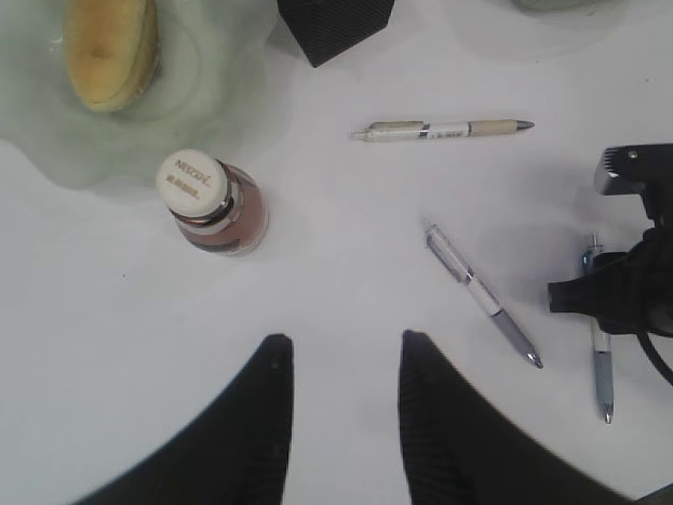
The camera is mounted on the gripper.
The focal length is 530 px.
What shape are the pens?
Long and thin

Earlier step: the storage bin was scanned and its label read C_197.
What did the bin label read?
The bin label read C_197.

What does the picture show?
A gripper is above a white table with three pens, a small Nescafé bottle, a black object with cables, and a yellow item on a pale green surface.

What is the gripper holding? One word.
Nothing

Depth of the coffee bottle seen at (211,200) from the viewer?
Relative to the camera, the coffee bottle seen at (211,200) sits at a depth of 25.5 cm.

